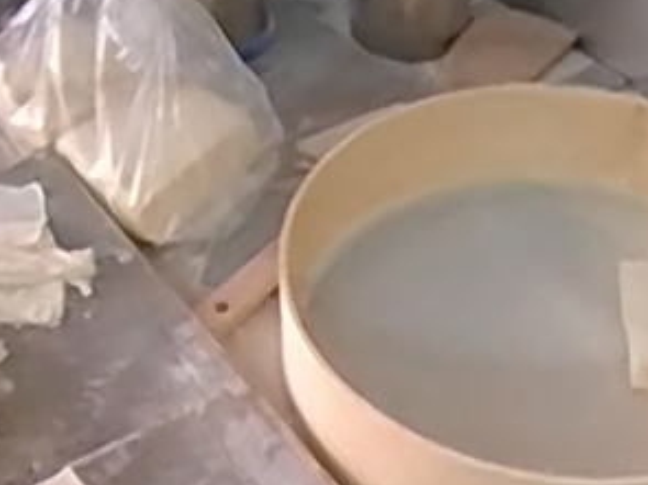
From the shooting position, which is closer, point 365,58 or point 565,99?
point 565,99

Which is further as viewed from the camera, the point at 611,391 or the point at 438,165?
the point at 438,165

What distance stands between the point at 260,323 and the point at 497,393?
0.14 meters

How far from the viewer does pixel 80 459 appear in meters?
0.69

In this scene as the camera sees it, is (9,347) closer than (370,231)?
Yes

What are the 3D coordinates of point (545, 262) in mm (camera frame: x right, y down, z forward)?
(130, 12, 803)

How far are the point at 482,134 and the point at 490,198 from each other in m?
0.04

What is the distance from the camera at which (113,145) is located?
2.777 ft

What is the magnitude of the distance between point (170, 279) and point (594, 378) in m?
0.26

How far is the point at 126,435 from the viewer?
0.71 m

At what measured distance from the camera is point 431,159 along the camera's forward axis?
2.771 feet

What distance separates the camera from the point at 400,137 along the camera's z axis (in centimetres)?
84.4

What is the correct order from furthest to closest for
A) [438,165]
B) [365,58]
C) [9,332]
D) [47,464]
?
[365,58] → [438,165] → [9,332] → [47,464]

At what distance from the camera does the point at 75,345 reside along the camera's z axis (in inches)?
29.84

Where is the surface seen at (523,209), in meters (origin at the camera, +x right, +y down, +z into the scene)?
(0.121, -0.020, 0.830)

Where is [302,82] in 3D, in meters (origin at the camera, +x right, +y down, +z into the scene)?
(-0.016, -0.118, 1.010)

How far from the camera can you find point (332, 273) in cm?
82.4

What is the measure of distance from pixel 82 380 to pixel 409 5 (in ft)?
1.31

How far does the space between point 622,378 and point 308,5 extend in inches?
16.58

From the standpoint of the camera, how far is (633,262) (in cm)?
79.9

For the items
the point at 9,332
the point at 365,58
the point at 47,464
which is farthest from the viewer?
the point at 365,58

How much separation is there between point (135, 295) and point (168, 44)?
16.2cm

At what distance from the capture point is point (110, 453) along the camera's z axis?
70.0 centimetres
